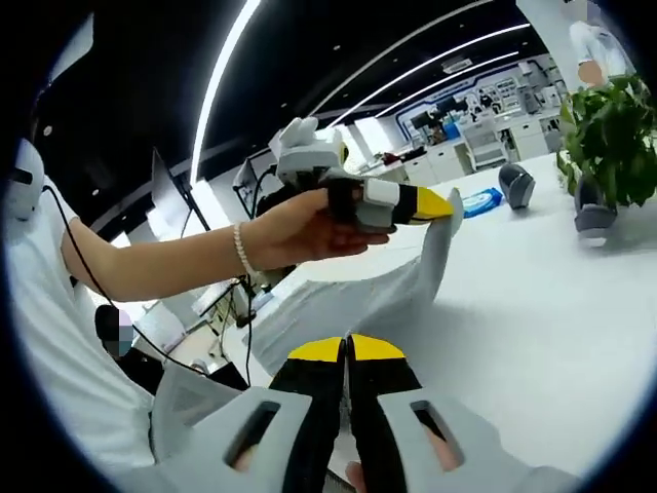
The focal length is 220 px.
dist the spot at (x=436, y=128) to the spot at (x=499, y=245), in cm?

It comes to 368 cm.

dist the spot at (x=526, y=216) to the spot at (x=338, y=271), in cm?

It comes to 63 cm.

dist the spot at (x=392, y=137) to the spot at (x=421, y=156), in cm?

It comes to 354 cm.

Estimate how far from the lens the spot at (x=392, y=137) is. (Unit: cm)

Looks like 563 cm.

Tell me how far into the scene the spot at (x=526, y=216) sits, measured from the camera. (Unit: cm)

About 41 cm.

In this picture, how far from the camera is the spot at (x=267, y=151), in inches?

Roughly 193 in from the viewpoint.

